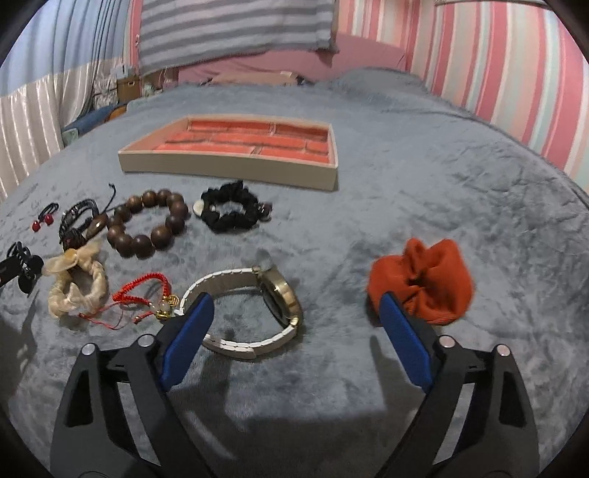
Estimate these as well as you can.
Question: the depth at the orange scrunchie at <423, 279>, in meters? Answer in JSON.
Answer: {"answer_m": 0.131}

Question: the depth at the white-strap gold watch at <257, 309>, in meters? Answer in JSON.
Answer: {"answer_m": 0.153}

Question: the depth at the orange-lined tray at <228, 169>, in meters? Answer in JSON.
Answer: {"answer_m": 0.268}

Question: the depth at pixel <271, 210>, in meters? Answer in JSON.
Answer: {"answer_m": 0.235}

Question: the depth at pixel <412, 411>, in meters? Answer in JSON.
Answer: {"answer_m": 0.095}

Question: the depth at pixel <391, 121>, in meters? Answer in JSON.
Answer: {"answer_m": 0.611}

